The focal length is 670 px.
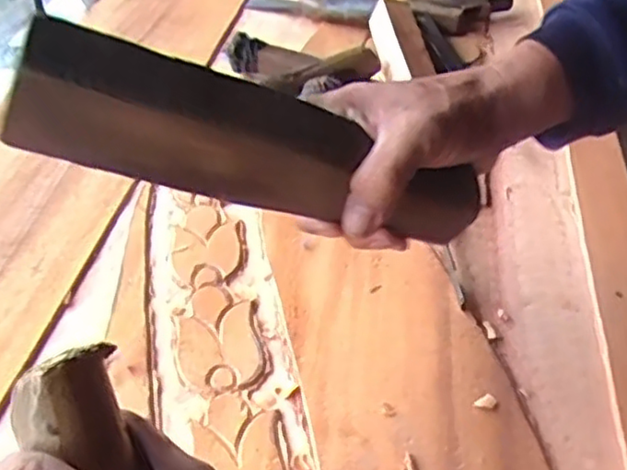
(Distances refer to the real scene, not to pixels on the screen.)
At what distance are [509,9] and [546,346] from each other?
0.491m

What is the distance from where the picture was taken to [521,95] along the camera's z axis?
385mm

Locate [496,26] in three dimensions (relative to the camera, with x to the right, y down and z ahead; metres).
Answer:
(0.208, -0.237, 0.764)

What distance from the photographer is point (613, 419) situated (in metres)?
0.392

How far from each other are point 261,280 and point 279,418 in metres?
0.117

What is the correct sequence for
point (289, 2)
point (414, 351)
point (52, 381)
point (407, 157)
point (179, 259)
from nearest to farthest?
point (52, 381)
point (407, 157)
point (414, 351)
point (179, 259)
point (289, 2)

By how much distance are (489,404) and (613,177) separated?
0.248 m

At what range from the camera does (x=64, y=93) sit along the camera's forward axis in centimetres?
29.5

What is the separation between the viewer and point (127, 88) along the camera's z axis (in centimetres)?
30.9

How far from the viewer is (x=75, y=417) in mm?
259

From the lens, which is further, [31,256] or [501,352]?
[31,256]

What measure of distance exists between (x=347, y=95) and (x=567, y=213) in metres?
0.242

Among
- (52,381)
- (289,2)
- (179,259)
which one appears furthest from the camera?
(289,2)

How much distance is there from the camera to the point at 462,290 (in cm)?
47.3

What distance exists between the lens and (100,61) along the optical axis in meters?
0.308

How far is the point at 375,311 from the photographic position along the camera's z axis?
0.459 m

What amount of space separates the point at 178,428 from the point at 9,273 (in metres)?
0.187

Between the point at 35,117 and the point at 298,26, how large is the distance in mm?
542

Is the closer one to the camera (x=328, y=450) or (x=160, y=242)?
(x=328, y=450)

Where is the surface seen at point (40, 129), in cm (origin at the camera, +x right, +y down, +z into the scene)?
(-12.5, -4.8, 30.7)

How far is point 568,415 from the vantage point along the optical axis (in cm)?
40.1

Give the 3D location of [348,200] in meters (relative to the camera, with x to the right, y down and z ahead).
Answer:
(0.019, -0.018, 0.361)
